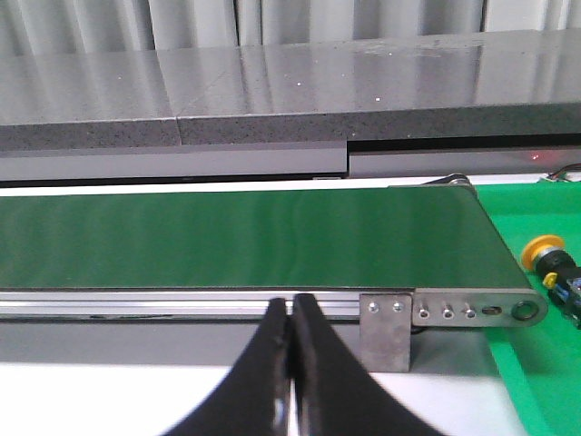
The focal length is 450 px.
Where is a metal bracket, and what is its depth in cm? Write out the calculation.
Location: (386, 329)
Opposite edges: (359, 332), (410, 332)
Size in the image = 410 - 359 = 51 px
Real size ≈ 3.4 cm
Depth = focal length × real size / size in the image = 450 × 3.4 / 51 = 30.0 cm
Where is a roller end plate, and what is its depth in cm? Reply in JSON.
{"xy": [482, 312], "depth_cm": 28.6}
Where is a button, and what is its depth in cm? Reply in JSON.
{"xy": [550, 266], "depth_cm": 36.7}
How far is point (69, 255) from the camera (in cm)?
35.0
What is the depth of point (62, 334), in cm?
37.6
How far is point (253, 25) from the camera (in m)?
1.11
